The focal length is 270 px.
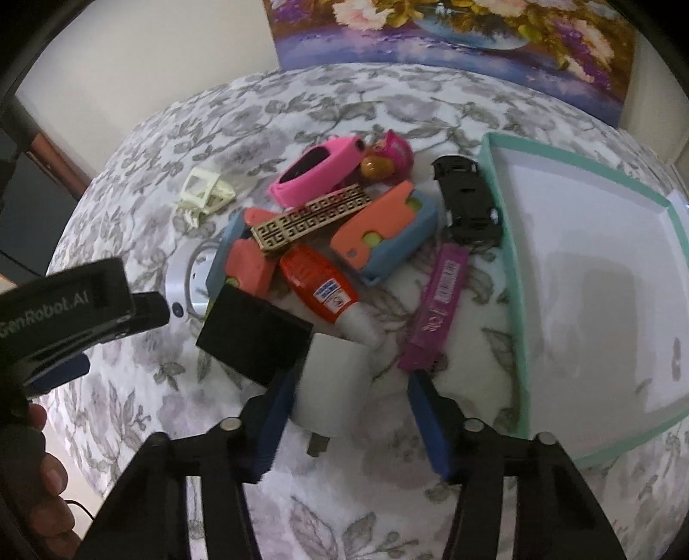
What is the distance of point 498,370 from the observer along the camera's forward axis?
13.3cm

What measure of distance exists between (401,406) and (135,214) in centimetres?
34.9

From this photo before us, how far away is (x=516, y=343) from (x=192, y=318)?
0.21 metres

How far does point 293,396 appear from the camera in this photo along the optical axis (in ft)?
0.35

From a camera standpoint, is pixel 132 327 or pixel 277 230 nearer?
pixel 132 327

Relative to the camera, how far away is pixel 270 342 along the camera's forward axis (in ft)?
0.41

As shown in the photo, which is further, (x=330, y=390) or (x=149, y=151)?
(x=149, y=151)

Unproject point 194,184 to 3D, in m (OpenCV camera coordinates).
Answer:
(-0.153, -0.119, 0.211)

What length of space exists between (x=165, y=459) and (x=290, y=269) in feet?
0.39

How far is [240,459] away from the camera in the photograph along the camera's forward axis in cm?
6.3

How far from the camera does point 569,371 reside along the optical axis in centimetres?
12.0

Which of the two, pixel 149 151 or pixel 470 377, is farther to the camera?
pixel 149 151

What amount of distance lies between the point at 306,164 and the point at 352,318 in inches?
4.39

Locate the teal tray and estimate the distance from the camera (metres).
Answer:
(508, 242), 0.131 metres

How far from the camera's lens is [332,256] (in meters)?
0.17

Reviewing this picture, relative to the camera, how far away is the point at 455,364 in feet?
0.45

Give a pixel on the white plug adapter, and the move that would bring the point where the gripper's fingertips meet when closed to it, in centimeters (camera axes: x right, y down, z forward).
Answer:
(334, 384), offset (-0.7, -0.3, -2.4)

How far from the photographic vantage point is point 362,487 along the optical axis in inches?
4.83

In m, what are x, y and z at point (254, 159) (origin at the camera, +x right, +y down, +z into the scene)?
(-0.095, -0.144, 0.224)
